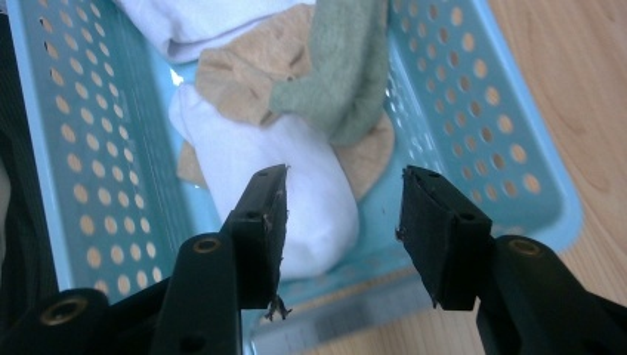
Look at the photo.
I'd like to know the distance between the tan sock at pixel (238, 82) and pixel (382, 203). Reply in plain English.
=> The actual distance between the tan sock at pixel (238, 82) and pixel (382, 203) is close to 123 mm.
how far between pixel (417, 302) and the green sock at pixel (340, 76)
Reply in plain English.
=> The estimated distance from the green sock at pixel (340, 76) to pixel (417, 302) is 111 mm.
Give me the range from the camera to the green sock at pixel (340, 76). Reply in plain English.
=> Measured from the camera, the green sock at pixel (340, 76) is 164 mm away.
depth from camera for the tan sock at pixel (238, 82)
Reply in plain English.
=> The tan sock at pixel (238, 82) has a depth from the camera of 209 mm.
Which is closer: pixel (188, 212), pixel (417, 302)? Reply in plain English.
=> From the camera's viewpoint, the closer of pixel (188, 212) and pixel (417, 302) is pixel (417, 302).
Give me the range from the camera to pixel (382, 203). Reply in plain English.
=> Measured from the camera, pixel (382, 203) is 212 mm away.
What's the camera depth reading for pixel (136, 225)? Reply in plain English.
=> The scene depth at pixel (136, 225) is 181 mm.
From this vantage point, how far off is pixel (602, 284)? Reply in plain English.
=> Along the camera's viewing axis, pixel (602, 284) is 208 mm out.
